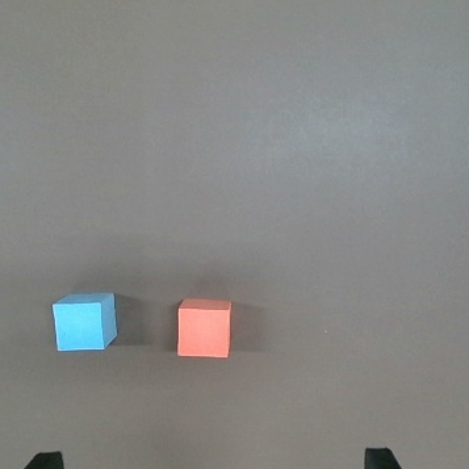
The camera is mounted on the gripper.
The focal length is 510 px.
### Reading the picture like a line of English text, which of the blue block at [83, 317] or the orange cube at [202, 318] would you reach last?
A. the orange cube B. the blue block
A

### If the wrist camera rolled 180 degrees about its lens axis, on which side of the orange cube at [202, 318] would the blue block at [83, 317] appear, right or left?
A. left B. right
B

